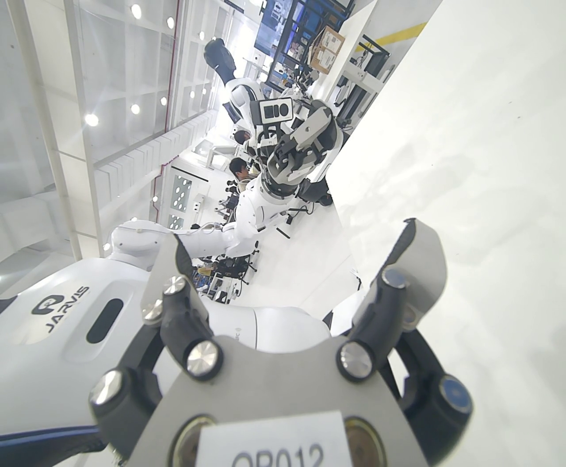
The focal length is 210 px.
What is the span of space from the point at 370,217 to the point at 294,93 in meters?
1.362

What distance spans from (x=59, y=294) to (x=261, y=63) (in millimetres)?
5501

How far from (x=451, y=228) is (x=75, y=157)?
4765 millimetres

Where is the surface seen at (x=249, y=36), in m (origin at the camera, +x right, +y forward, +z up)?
(-0.801, 4.298, 4.070)

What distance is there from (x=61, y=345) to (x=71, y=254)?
19.255 ft

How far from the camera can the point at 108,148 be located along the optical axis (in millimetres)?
3955

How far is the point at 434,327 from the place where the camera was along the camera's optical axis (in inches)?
8.43

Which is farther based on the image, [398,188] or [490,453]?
[398,188]

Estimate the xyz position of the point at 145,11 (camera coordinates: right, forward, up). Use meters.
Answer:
(-2.576, 3.571, 3.883)

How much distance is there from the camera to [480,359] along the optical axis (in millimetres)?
173

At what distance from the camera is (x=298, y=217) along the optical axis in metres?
2.974

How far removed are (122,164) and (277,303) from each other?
4236mm

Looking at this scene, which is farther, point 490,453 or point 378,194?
point 378,194

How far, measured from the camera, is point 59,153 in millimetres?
3076

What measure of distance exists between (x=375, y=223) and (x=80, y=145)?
14.836 feet

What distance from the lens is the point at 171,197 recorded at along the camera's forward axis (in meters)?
5.275

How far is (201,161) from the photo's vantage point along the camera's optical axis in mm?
5438

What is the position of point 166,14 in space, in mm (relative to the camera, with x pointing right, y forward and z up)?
(-2369, 3883, 4156)

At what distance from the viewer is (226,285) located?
453.5 cm

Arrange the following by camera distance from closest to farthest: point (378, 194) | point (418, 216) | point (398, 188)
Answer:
point (418, 216) < point (398, 188) < point (378, 194)

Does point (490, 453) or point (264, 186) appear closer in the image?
point (490, 453)

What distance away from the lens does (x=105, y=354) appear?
0.967ft

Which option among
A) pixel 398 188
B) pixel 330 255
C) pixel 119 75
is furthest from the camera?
pixel 119 75
